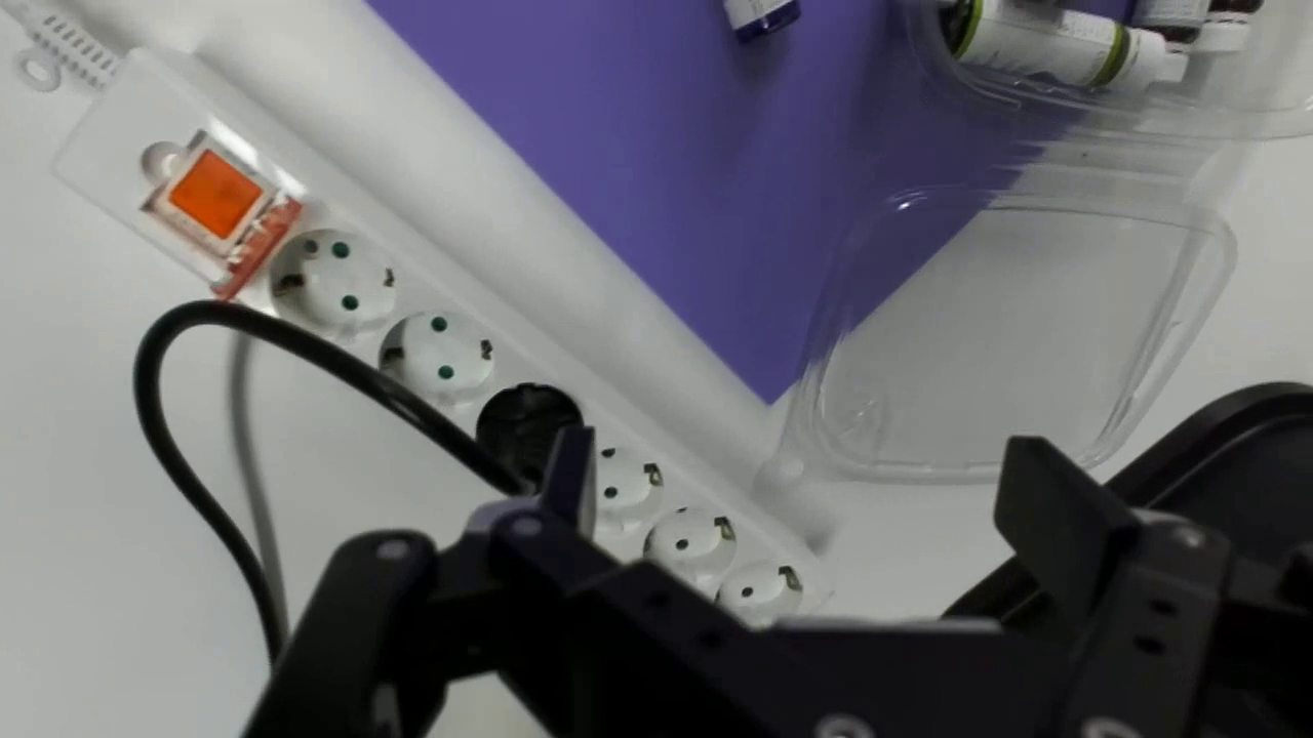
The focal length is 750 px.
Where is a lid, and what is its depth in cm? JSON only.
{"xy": [1028, 339], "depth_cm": 34.9}
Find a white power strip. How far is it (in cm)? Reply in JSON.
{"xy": [362, 283], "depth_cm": 26.6}
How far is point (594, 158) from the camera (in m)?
0.287
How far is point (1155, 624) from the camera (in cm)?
8.9
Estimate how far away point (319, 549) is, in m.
0.325
